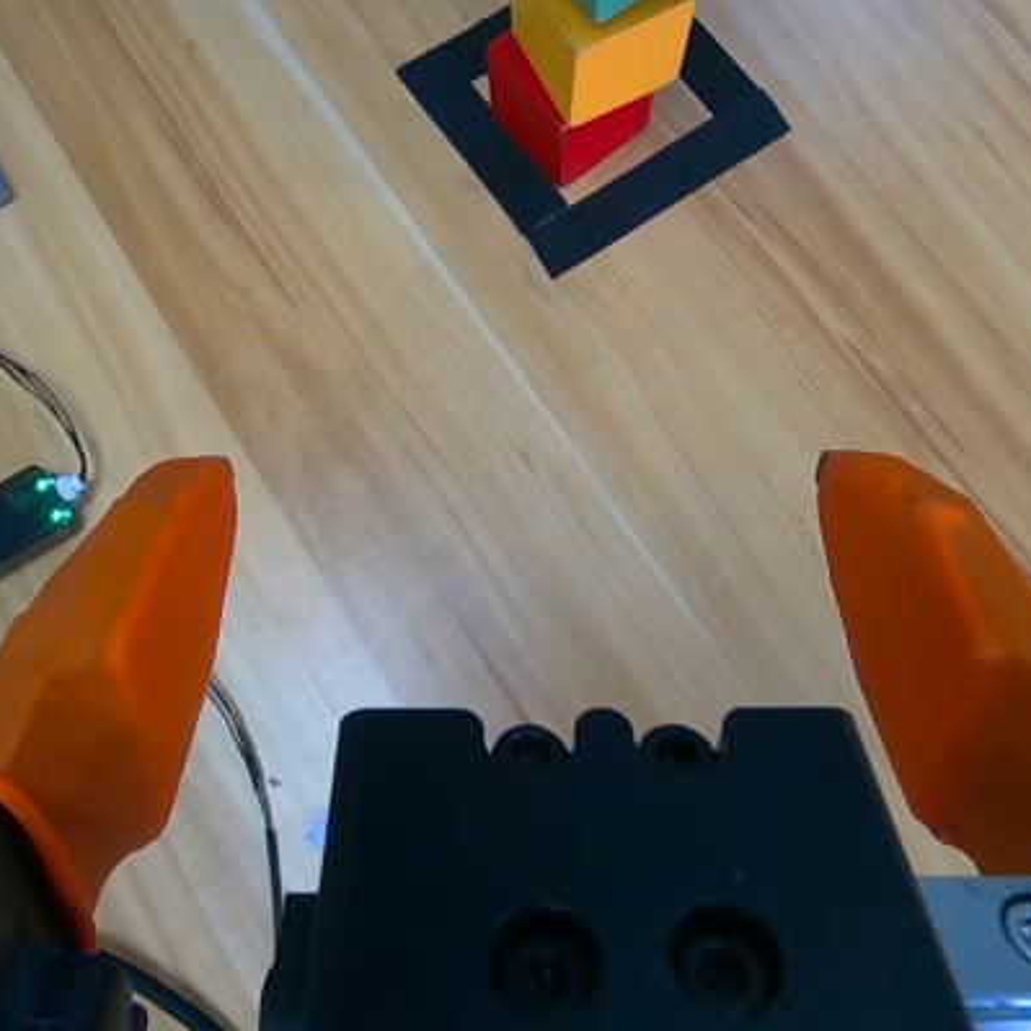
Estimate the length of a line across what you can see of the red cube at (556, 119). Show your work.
Real size ≈ 5.0 cm
Edges: (489, 90), (621, 148)
Size in the image = √((621 − 489)² + (148 − 90)²) = 144 px
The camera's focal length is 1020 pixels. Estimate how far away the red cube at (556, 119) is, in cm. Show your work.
Distance = focal length × real size / size in the image = 1020 × 5.0 / 144 = 35.4 cm
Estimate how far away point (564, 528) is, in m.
0.33
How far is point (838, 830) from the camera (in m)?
0.07
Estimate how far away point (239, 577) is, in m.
0.33
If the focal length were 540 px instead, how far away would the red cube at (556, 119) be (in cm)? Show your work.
Distance = focal length × real size / size in the image = 540 × 5.0 / 144 = 18.8 cm
